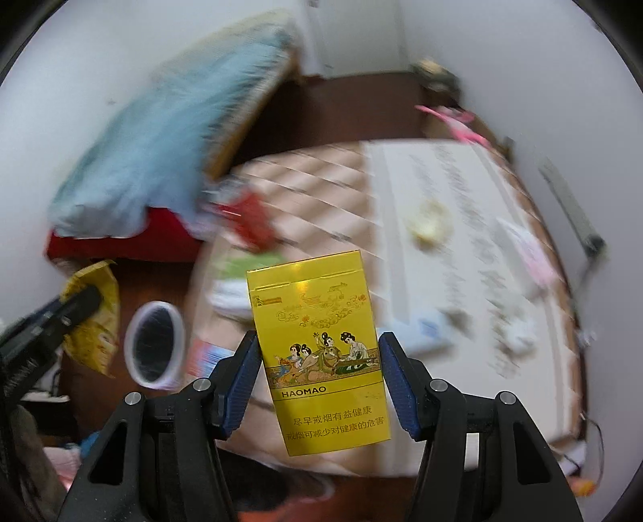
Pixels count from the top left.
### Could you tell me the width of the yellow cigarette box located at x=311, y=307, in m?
Just about 0.053 meters.

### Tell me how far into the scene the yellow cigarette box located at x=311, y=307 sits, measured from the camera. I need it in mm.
Maybe 111 millimeters.

